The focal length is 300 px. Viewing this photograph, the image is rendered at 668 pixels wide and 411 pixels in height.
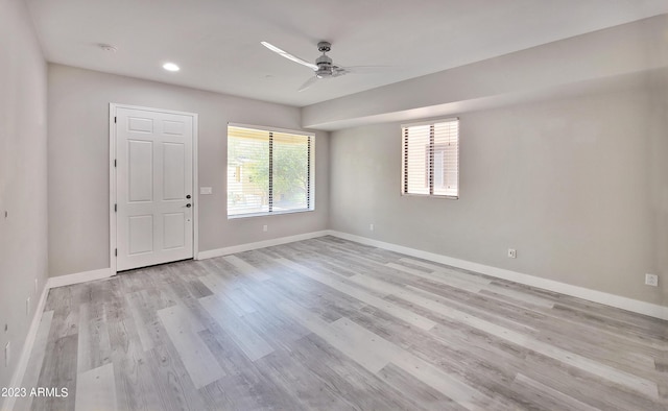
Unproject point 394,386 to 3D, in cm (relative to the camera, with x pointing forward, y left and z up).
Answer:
(203, -41, -122)

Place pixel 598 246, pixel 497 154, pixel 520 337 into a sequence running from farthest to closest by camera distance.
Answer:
1. pixel 497 154
2. pixel 598 246
3. pixel 520 337

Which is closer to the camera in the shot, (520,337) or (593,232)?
(520,337)

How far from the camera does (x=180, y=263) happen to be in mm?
4762

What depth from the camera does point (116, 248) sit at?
13.8 feet

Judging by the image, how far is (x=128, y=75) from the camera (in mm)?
4160

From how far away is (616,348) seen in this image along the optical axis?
249 centimetres

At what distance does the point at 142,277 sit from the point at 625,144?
6.03 m

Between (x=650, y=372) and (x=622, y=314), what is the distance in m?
1.18

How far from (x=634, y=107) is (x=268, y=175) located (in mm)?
5285

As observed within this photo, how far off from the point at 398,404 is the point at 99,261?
14.0 feet

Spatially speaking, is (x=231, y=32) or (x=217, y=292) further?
(x=217, y=292)

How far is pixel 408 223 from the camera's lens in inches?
211

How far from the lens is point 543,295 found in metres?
3.59

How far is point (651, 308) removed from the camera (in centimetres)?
310

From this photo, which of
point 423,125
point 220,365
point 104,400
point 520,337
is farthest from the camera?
point 423,125

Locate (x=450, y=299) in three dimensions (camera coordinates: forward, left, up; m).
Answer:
(3.43, -1.33, -1.08)

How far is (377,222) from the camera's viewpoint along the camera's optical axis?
5.89m

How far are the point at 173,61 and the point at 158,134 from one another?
4.29ft

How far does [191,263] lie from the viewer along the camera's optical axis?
4789 mm

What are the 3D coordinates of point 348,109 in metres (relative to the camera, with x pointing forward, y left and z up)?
(5.22, -0.24, 1.67)

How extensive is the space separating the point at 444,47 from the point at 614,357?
10.4 ft

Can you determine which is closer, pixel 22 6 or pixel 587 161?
pixel 22 6
